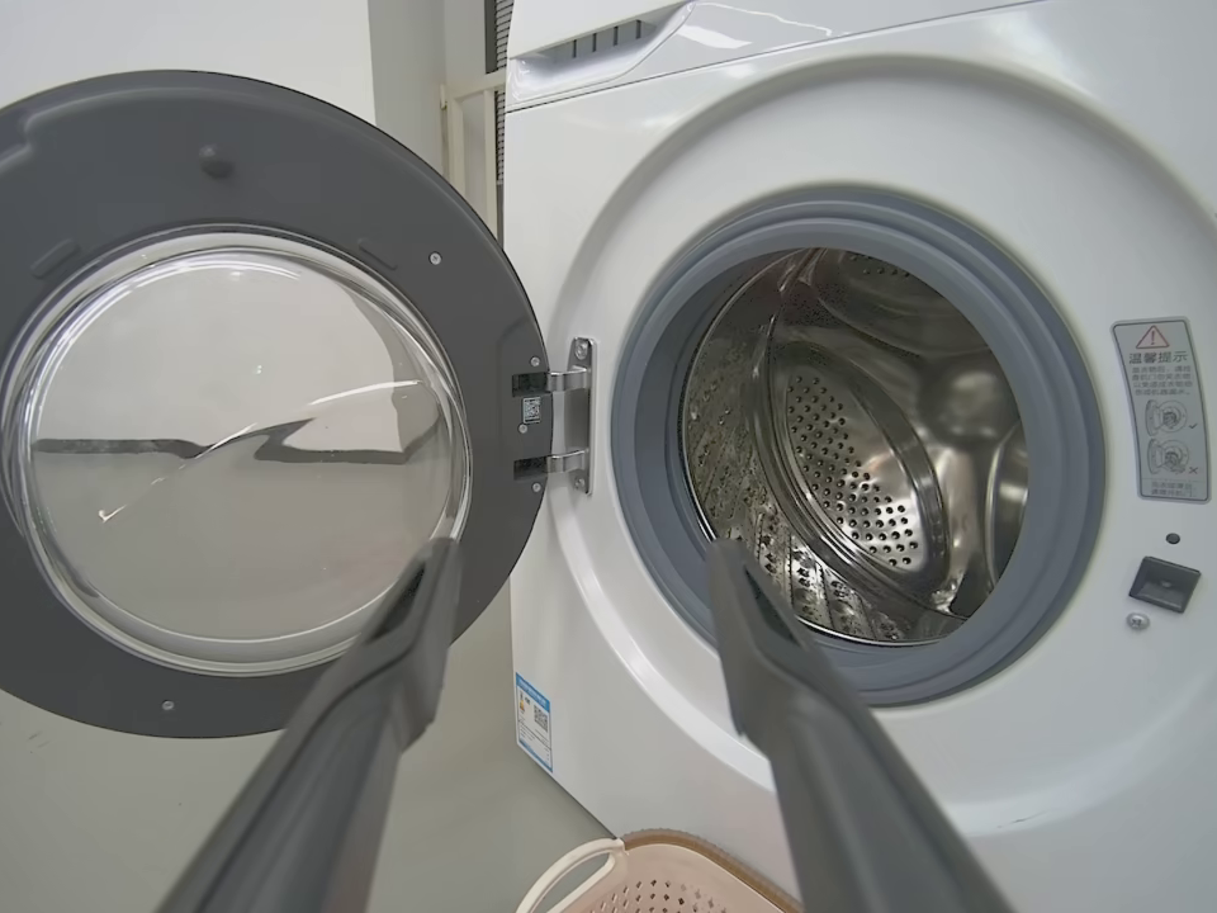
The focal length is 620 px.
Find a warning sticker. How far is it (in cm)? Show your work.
Position in the image: (1152, 340)
Opposite edges: (1151, 321), (1180, 500)
Apparent size = sqrt((1180 - 1151)^2 + (500 - 321)^2) = 181 px
Real size ≈ 8.5 cm
Distance = focal length * real size / apparent size = 620 * 8.5 / 181 = 29.1 cm
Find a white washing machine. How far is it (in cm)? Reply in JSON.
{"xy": [945, 239], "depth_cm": 32.7}
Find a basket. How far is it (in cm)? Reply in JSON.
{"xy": [668, 873], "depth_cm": 56.0}
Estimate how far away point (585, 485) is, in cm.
60.9
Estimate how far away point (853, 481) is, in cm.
79.8
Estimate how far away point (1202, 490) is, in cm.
27.3
